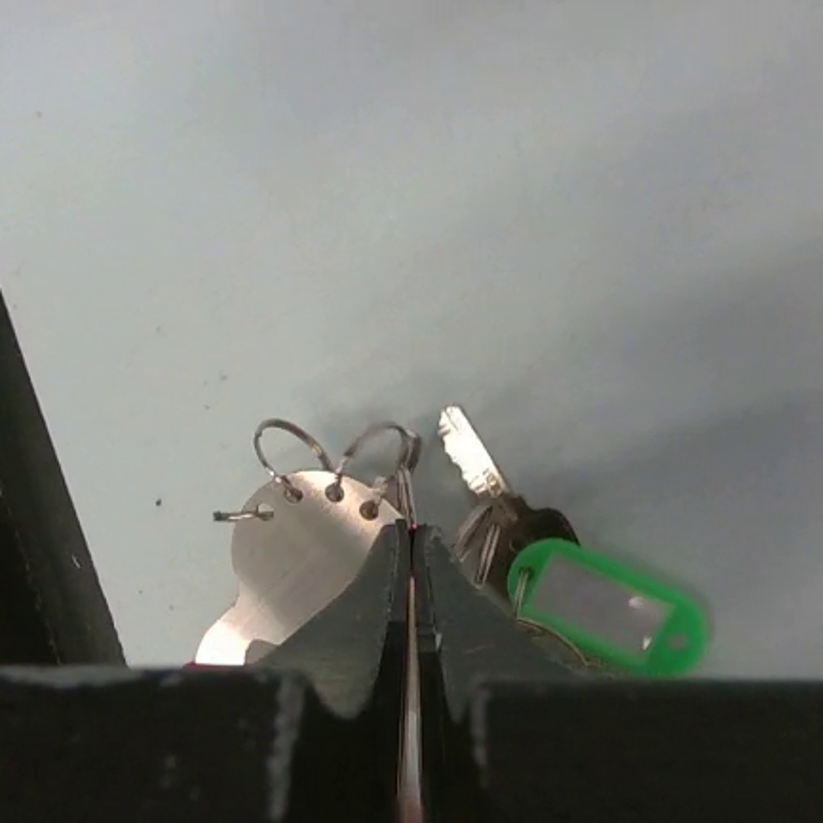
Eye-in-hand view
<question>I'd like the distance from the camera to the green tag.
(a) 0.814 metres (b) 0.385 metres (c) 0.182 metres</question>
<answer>(c) 0.182 metres</answer>
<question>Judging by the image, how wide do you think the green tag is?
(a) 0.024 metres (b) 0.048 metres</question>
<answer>(a) 0.024 metres</answer>
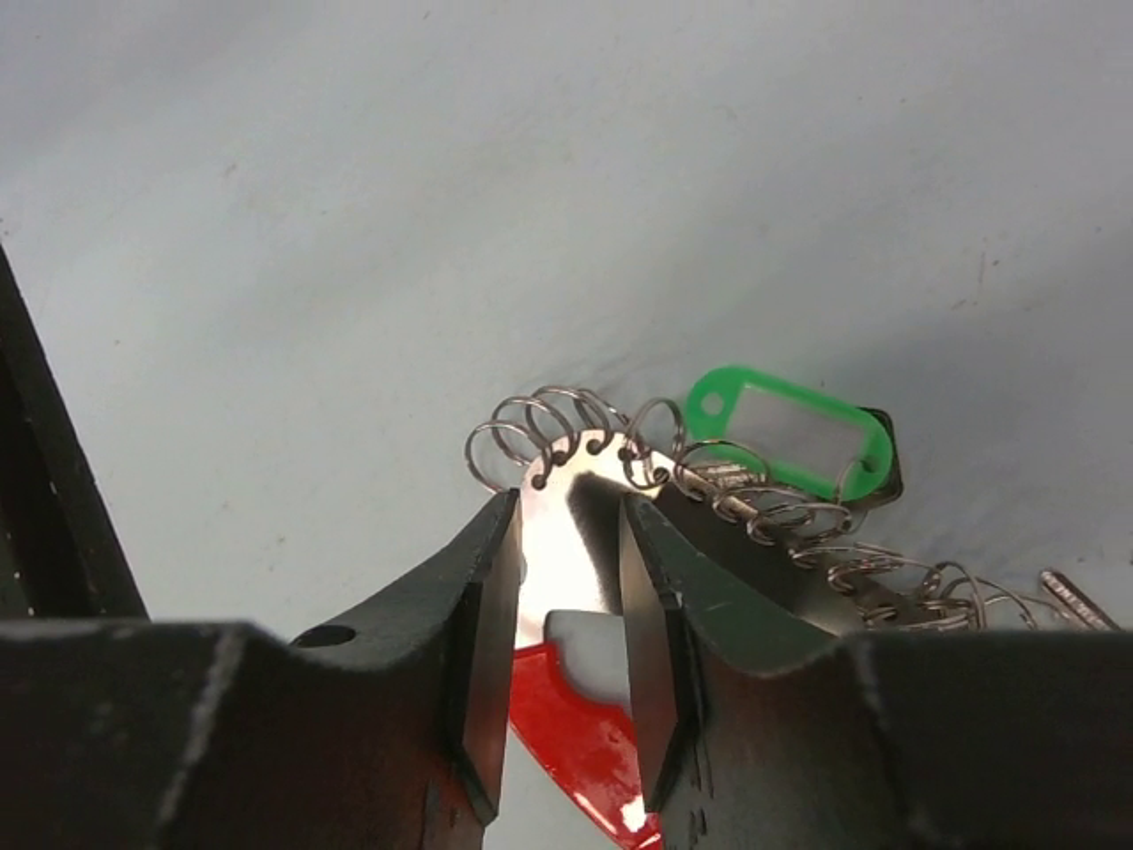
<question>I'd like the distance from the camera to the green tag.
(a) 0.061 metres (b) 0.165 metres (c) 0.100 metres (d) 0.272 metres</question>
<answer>(b) 0.165 metres</answer>
